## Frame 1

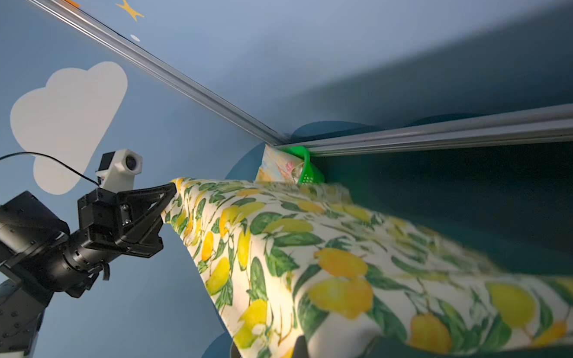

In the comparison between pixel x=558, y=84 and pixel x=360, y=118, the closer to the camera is pixel x=558, y=84.
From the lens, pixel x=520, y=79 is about 32.3 centimeters away.
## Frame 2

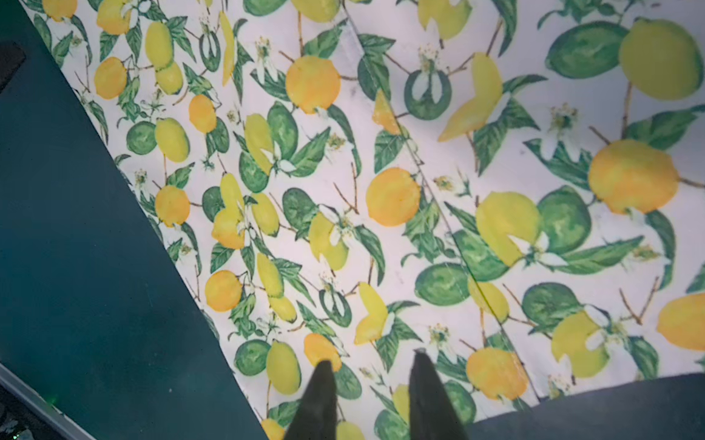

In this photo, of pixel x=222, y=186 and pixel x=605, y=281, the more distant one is pixel x=222, y=186.
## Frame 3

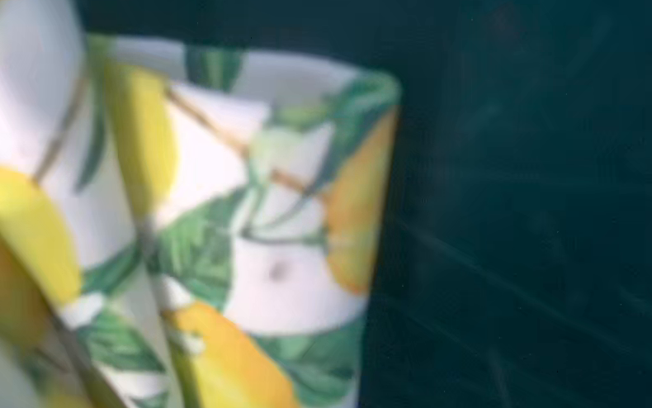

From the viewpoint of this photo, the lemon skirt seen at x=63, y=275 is 6.4 centimeters away.
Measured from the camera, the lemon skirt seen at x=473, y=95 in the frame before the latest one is 15.1 centimeters away.
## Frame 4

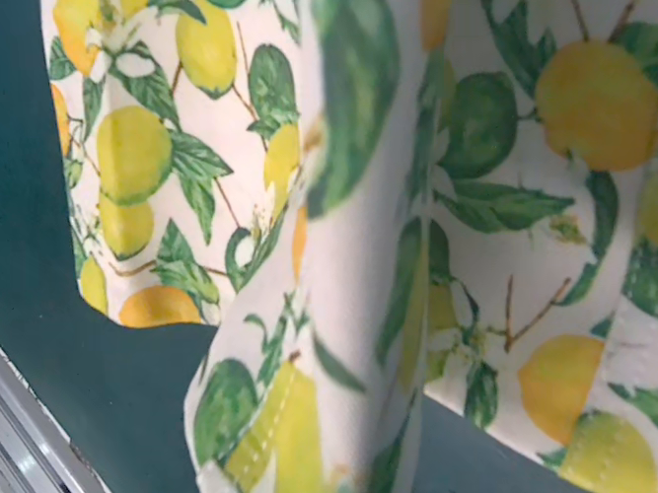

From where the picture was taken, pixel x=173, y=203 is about 19.1 centimeters away.
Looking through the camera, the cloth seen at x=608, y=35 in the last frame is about 11.5 centimeters away.
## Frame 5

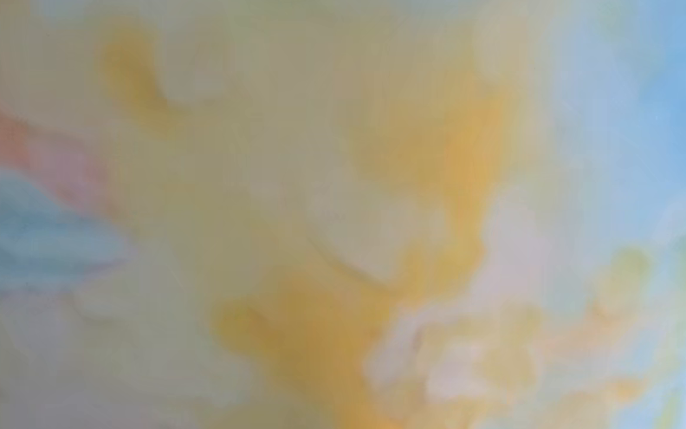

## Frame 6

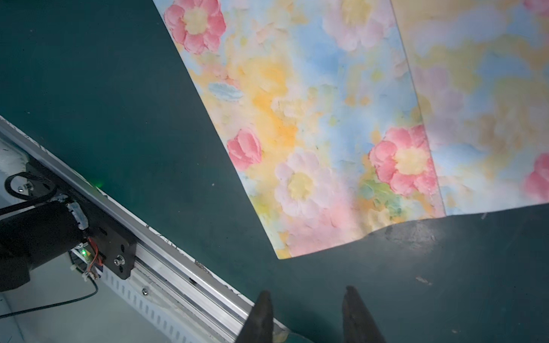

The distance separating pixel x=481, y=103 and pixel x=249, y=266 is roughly 22.9 centimeters.
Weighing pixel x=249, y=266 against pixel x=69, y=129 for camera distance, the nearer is pixel x=249, y=266.
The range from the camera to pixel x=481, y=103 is 12.9 centimeters.
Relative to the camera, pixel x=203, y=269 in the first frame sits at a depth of 19.1 centimeters.
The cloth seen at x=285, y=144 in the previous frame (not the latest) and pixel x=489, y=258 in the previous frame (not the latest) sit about 3.1 centimeters from each other.
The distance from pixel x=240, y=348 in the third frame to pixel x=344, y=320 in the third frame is 1.3 centimeters.
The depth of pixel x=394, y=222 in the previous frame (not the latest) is 7.4 centimeters.
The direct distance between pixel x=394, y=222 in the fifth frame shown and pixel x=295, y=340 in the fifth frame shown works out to 2.0 centimeters.
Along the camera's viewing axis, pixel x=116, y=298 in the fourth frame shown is 20.5 centimeters out.
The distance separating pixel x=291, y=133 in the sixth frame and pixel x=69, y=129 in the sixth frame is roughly 29.7 centimeters.
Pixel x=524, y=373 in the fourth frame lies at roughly 14.3 centimeters from the camera.
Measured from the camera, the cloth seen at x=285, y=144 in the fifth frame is 6.9 centimeters away.
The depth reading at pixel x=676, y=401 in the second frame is 15.8 centimeters.
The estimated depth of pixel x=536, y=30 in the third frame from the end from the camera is 12.2 centimeters.
